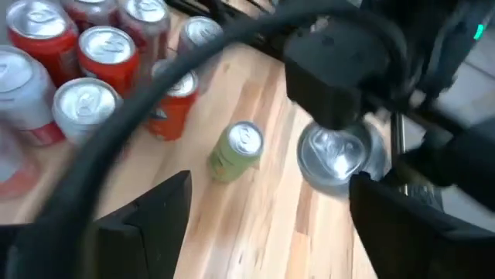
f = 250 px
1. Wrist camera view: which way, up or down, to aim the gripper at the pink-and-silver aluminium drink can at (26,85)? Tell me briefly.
Up from the camera's view.
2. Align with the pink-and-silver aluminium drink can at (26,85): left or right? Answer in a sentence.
Pretty sure it's left.
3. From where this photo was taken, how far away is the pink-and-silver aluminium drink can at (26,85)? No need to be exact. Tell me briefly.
About 239 millimeters.
